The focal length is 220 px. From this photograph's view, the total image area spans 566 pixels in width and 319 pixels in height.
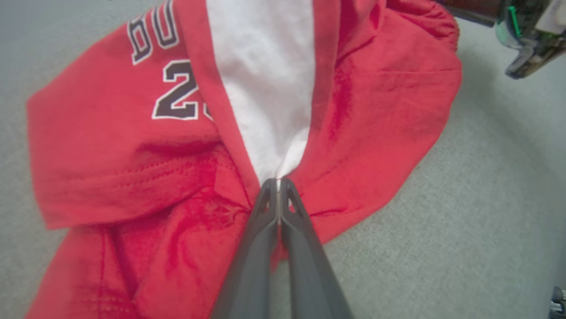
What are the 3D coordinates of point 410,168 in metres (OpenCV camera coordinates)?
(0.075, -0.001, 0.125)

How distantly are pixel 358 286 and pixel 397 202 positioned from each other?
0.057m

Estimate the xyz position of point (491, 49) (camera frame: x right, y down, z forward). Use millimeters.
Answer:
(235, -134, 230)

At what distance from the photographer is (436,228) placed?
0.442ft

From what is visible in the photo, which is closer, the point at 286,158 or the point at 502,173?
the point at 286,158

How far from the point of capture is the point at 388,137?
0.125 metres

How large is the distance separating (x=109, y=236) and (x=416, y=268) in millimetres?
162

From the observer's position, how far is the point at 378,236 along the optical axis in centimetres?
12.7

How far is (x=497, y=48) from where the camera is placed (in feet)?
0.764

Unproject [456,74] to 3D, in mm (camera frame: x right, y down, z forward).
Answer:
(109, -59, 131)

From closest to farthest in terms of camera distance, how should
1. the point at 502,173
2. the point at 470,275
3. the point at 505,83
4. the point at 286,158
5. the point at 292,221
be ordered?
1. the point at 292,221
2. the point at 286,158
3. the point at 470,275
4. the point at 502,173
5. the point at 505,83

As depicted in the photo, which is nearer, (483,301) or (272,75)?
(272,75)

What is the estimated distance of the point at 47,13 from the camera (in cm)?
19.7

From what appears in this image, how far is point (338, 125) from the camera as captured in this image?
0.118 metres

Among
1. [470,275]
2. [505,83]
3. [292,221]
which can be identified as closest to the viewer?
[292,221]

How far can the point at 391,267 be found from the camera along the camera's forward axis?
0.121 metres

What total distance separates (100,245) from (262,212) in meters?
0.075

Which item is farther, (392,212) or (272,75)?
(392,212)

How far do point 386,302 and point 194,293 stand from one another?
0.322 feet

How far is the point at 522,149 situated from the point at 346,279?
0.197 metres

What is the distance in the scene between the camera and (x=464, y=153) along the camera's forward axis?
16.0 centimetres

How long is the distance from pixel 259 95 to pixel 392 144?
8.2cm

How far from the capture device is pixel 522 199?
15.7 centimetres
